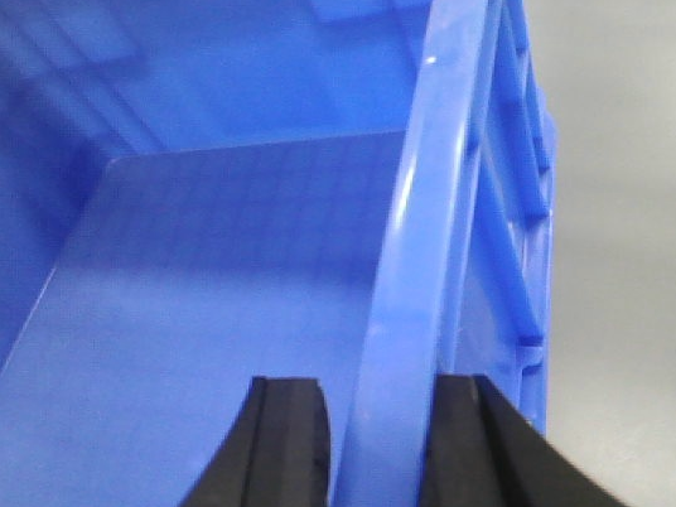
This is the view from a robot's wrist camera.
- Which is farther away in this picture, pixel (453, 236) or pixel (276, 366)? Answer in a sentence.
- I'd go with pixel (276, 366).
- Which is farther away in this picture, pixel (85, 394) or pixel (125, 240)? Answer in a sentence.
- I'd go with pixel (125, 240).
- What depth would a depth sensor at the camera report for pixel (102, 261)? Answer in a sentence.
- Pixel (102, 261) sits about 397 mm away.
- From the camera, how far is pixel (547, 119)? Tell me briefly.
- Close to 420 mm.
